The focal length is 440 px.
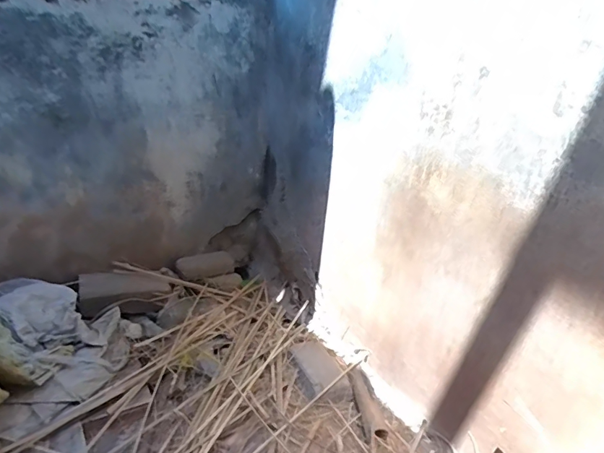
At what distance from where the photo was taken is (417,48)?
3.037ft

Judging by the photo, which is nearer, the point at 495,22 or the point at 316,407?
the point at 495,22

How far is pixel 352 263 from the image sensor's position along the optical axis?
1.330 metres

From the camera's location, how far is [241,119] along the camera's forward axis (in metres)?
1.502

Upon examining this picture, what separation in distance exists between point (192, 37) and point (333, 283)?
2.910ft

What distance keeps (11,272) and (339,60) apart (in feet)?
3.756

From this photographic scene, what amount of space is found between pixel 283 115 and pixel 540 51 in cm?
86.0

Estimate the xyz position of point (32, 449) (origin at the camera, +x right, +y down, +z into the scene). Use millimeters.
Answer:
(-577, 478, 936)

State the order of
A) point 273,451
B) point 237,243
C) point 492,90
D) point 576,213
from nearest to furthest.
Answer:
point 576,213, point 492,90, point 273,451, point 237,243

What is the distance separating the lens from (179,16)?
1269 mm

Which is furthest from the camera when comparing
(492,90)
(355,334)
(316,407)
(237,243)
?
(237,243)

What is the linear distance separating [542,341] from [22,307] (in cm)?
127.0

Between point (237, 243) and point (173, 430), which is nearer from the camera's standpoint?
point (173, 430)

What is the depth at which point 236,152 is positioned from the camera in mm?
1561

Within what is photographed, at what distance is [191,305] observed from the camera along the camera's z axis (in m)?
1.450

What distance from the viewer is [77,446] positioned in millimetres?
1012

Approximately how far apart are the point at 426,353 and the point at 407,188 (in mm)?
405

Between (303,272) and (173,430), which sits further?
(303,272)

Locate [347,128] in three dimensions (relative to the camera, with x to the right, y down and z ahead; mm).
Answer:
(122, -264, 1181)

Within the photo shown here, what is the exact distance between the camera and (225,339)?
4.409 feet

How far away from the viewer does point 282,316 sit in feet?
4.859

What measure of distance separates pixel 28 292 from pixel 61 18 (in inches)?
29.14

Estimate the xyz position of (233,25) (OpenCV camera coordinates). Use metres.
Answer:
(-0.215, -0.625, 1.355)
